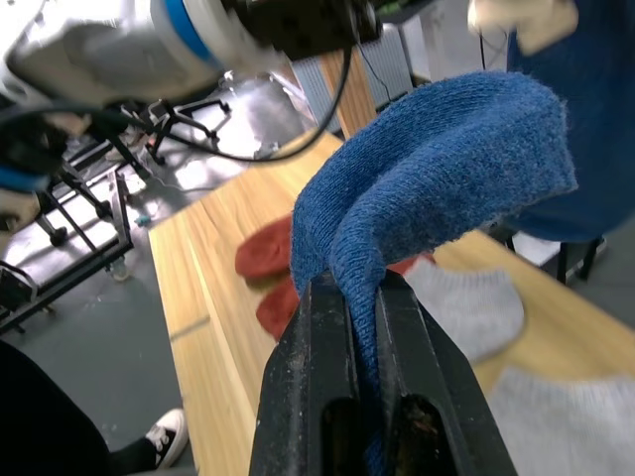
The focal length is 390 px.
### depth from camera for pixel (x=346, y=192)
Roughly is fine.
The camera is 10 cm from pixel (x=346, y=192).

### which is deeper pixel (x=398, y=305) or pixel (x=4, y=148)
Farther: pixel (x=4, y=148)

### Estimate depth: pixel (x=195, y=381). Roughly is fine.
Roughly 33 cm from the viewpoint.

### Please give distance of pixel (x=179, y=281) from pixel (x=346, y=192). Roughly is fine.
Straight line: 39 cm.

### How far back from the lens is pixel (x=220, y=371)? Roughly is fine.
33 cm.

